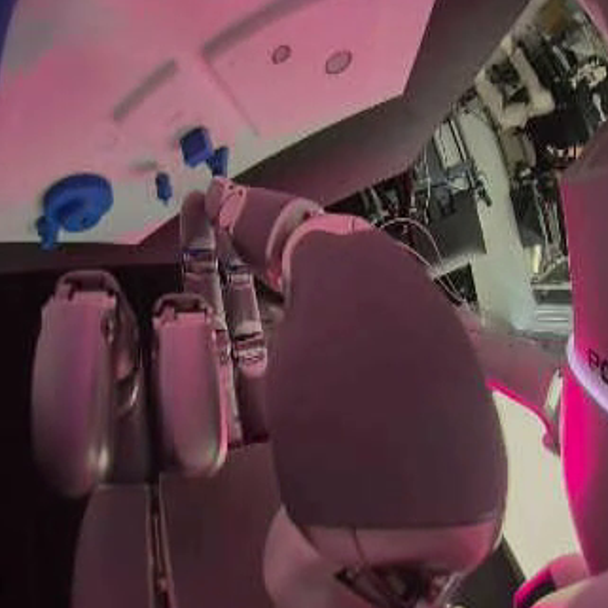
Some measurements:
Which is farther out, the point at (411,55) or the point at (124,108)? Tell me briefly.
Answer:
The point at (411,55) sits farther back.
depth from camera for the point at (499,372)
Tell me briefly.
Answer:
It's 38.9 centimetres away.
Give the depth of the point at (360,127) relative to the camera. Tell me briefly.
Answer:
It's 29.6 centimetres away.
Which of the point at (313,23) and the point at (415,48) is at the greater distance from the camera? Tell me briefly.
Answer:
The point at (415,48) is more distant.
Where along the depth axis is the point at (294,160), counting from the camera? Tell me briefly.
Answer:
It's about 31.3 centimetres away.
